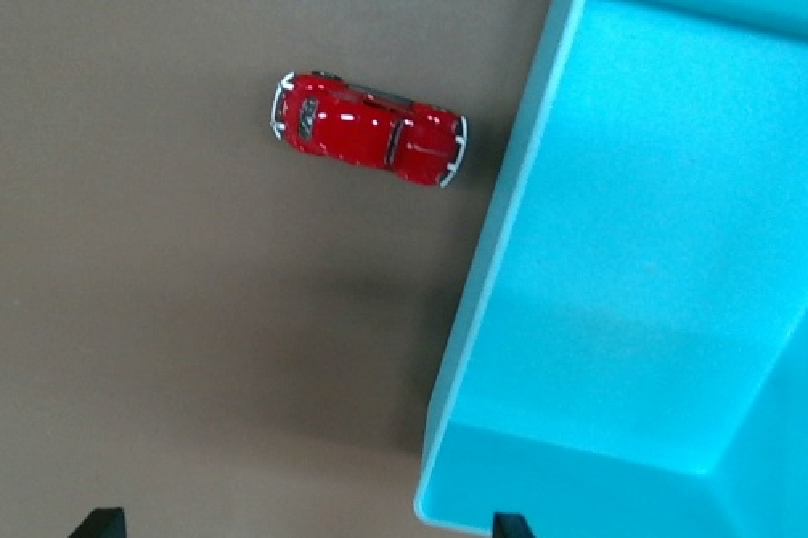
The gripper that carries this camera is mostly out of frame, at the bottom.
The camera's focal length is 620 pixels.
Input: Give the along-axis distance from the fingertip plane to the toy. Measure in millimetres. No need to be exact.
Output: 204mm ahead.
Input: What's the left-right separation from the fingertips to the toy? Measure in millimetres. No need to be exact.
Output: 20mm to the right.
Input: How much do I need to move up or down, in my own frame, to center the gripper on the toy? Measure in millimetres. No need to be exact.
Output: Around 134mm up, I think.
